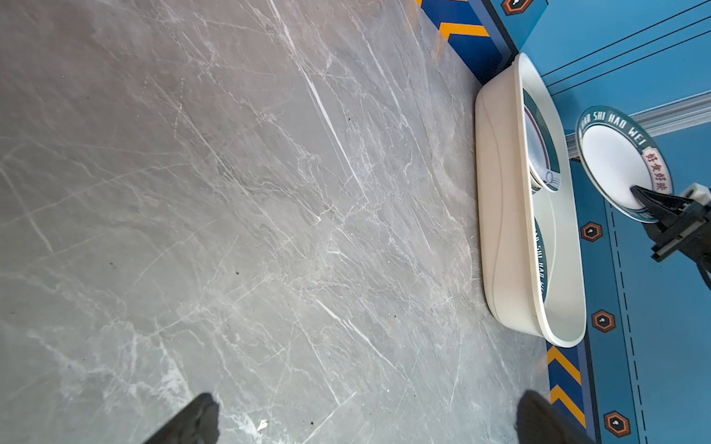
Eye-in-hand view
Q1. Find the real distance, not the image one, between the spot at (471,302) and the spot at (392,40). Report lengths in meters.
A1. 0.361 m.

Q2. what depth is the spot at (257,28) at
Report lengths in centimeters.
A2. 26.4 cm.

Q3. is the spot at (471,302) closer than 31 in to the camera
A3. Yes.

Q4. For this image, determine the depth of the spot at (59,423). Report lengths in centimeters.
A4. 15.0 cm.

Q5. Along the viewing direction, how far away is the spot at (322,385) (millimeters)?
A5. 254 mm.

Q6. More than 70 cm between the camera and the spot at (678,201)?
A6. No.

